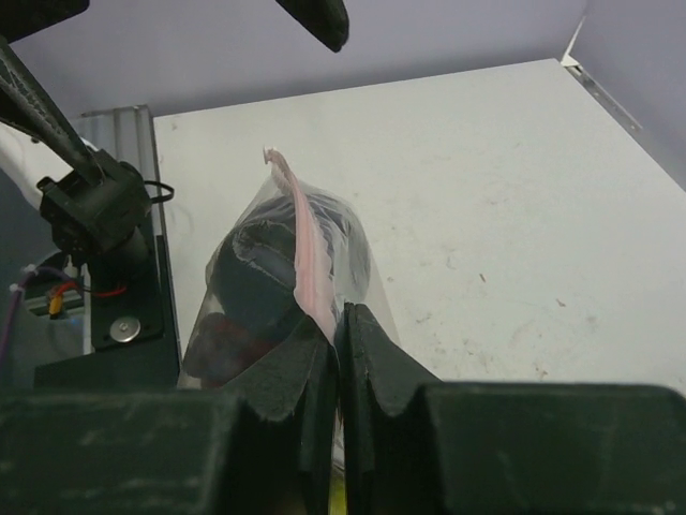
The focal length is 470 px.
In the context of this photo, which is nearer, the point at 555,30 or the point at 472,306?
the point at 472,306

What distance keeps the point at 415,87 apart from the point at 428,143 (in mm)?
138

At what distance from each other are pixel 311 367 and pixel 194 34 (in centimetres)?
66.7

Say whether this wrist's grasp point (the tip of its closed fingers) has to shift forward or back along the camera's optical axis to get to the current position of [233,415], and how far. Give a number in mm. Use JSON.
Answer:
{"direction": "back", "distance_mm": 112}

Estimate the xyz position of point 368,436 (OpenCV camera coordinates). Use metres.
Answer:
(0.004, 0.028, 0.072)

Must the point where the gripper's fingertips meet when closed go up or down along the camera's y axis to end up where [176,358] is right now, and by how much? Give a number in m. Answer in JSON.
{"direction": "down", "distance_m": 0.084}

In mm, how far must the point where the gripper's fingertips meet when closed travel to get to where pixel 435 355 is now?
364

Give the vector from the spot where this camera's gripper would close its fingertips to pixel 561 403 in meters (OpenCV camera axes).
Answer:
(0.017, -0.007, -0.116)

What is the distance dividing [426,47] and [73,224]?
60.8cm

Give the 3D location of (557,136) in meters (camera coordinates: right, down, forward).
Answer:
(0.331, -0.186, 0.708)

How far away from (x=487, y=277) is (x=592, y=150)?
31.3 centimetres

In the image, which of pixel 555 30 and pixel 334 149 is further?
pixel 555 30

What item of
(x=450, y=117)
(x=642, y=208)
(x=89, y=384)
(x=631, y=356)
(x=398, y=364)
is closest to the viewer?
(x=398, y=364)

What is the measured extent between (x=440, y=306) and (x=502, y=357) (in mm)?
85

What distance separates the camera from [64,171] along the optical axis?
405mm

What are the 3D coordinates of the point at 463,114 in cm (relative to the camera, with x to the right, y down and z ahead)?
(19.1, -22.6, 72.9)

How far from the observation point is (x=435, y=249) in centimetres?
57.0

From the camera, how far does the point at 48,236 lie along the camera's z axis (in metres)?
0.553

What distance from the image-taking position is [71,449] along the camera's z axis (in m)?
0.031

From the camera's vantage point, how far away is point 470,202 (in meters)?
0.618

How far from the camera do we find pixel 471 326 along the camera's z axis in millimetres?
509

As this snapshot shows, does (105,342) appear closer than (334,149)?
Yes

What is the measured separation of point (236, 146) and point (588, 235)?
0.491 m

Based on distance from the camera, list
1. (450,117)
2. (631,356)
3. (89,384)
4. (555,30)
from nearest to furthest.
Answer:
(89,384) → (631,356) → (450,117) → (555,30)

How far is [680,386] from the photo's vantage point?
1.577 feet

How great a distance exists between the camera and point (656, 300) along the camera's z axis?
541 millimetres

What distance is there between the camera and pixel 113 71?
2.122 ft
